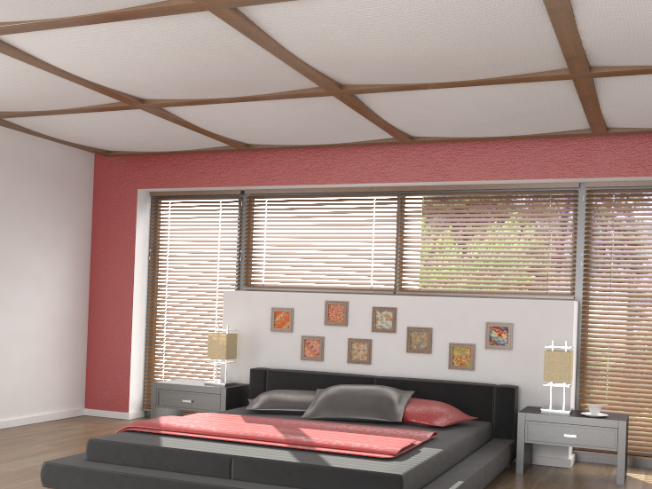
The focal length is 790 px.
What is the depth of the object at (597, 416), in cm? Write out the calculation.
Edges: (580, 414), (608, 415)
Actual size ≈ 18.8 cm
Size in pixels = √((608 - 580)² + (415 - 414)²) = 28 px
Distance from the camera = focal length × actual size / size in pixels = 790 × 18.8 / 28 = 530.4 cm
